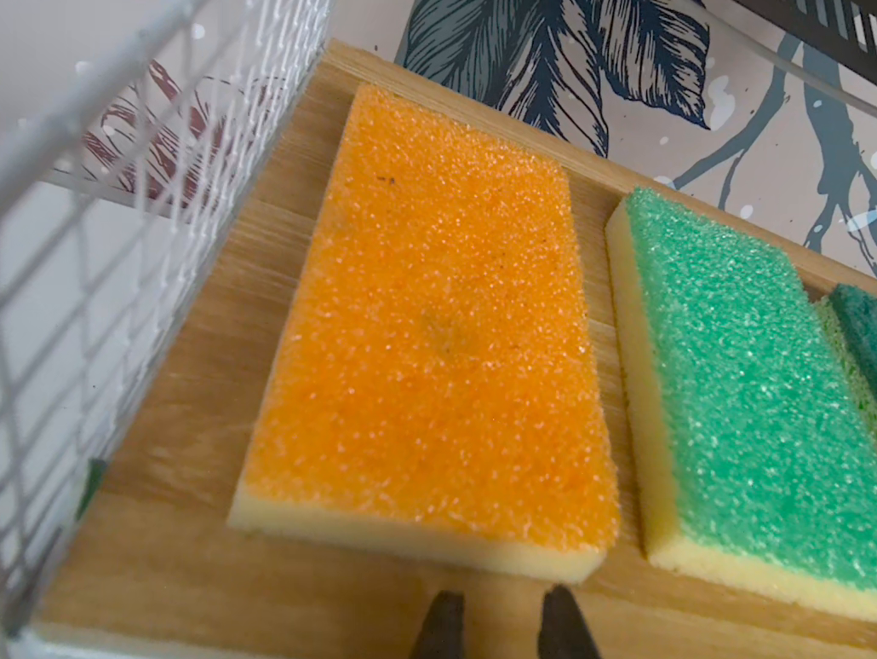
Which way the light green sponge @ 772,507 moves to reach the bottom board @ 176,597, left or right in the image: left.
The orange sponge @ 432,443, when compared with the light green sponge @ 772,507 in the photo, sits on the left.
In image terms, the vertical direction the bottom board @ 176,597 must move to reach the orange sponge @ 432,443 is up.
